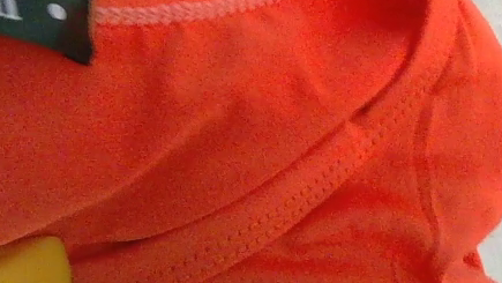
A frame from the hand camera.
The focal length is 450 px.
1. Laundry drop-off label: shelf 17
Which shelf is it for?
It is for shelf 17.
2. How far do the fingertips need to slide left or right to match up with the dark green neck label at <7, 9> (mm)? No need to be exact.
Approximately 57 mm left.
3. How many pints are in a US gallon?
There are 8 US pints in a US gallon.
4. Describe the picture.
A close-up shows bright red-orange fabric with stitched seams, part of a dark green label with white print at the top left, and a yellow object at the bottom left corner.
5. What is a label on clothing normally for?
It usually shows details such as the brand, size or care instructions.
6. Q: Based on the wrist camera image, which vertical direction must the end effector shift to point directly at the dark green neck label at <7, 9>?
The answer is up.
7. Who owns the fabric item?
I can't tell from the photo who owns it.
